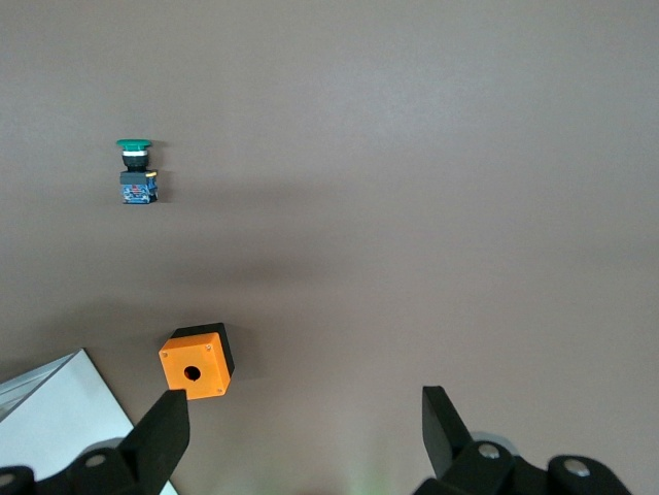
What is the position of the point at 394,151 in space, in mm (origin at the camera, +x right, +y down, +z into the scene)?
(81, -125, 510)

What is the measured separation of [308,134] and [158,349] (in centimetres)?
37.4

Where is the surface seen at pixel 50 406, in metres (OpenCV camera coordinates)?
(-0.341, 0.191, 0.479)

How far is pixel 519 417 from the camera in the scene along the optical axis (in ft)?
2.033

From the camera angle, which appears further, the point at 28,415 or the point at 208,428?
the point at 208,428

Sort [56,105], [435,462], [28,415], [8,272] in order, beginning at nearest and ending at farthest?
[435,462] < [28,415] < [56,105] < [8,272]

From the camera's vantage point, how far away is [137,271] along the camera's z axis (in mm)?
547

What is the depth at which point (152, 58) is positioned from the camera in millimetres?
477

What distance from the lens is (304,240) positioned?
53.9 cm

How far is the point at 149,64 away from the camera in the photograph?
0.478 meters

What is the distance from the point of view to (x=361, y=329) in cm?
57.5

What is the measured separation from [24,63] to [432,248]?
558 mm

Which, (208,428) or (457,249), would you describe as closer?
(457,249)

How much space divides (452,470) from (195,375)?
1.617 ft

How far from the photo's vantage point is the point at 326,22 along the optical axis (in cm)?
46.8

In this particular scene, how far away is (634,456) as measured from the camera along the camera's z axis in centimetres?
64.2

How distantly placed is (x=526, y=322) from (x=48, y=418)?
2.090ft
